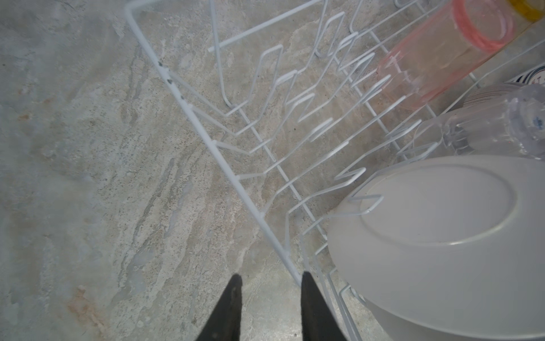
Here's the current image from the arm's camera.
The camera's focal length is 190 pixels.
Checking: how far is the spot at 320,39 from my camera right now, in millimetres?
Roughly 280 mm.

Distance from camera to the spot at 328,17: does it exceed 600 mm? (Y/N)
N.

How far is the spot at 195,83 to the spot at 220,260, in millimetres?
Roughly 201 mm.

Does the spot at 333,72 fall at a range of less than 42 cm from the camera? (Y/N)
Y.

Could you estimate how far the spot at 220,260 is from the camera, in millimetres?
Roughly 211 mm.

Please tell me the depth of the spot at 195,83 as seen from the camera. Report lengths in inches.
Roughly 9.5 in.

